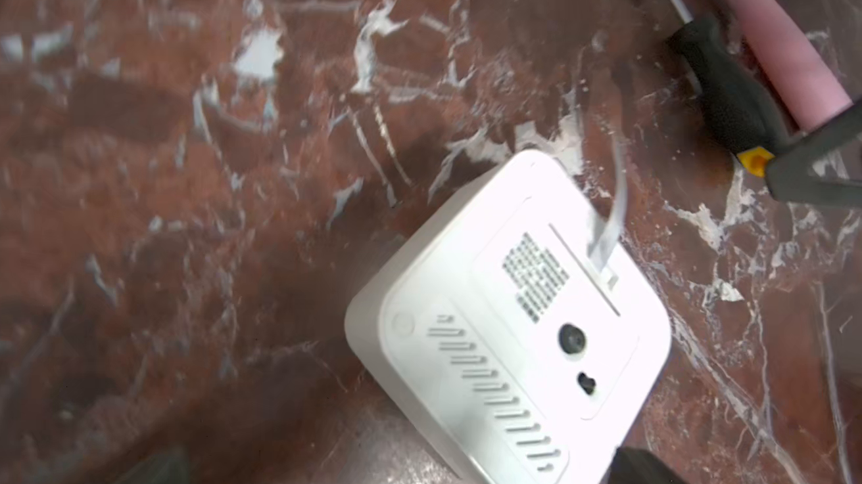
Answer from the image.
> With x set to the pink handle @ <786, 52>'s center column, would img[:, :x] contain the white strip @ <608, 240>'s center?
Yes.
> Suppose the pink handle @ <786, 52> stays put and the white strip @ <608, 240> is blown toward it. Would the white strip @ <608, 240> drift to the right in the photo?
Yes.
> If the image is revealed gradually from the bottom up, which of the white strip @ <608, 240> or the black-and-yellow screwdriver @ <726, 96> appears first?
The white strip.
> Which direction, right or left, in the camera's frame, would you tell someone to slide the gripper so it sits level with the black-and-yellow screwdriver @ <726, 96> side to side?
Right.
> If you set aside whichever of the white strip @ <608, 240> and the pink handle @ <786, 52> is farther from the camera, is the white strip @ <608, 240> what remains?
Yes.
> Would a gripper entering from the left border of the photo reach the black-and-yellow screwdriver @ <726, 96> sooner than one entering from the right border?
No.
